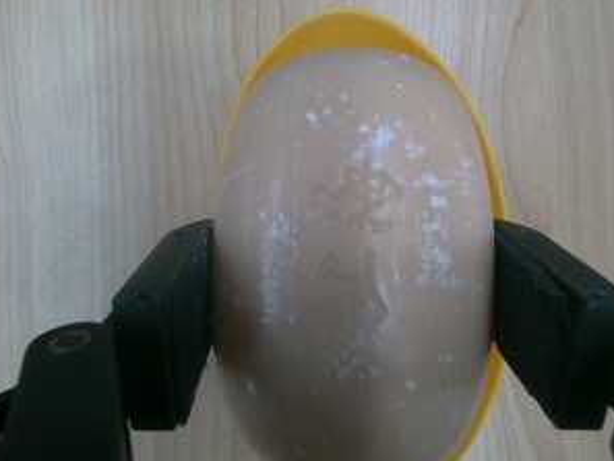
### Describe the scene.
A smooth, beige oval object that looks like a bar of soap sits between two black gripper fingers. A yellow oval dish is under it, on a light wood-grain surface. The bar has faint embossed marks and whitish specks.

### Determine whether the spot at pixel (484, 5) is positioned farther from the camera than the soap located at (352, 251). Reply YES or NO.
YES

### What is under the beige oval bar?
A yellow dish

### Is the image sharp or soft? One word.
Soft

